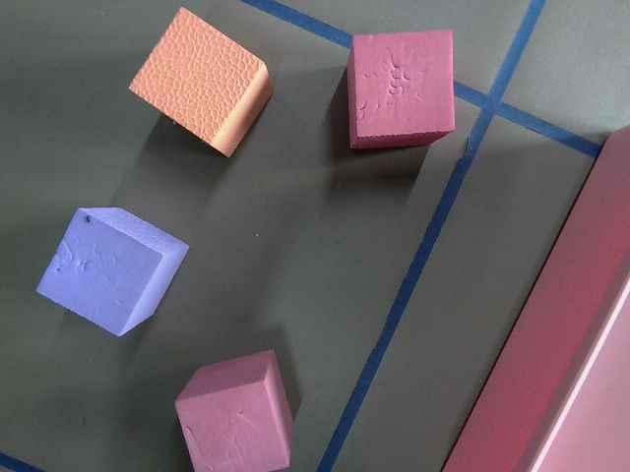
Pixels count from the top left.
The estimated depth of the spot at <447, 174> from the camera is 337 millimeters.
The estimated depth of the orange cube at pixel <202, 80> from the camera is 275 millimeters.
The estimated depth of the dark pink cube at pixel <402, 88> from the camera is 277 millimeters.
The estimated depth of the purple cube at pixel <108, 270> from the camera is 283 millimeters.
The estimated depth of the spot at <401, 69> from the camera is 276 millimeters.
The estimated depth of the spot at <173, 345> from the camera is 344 millimeters.
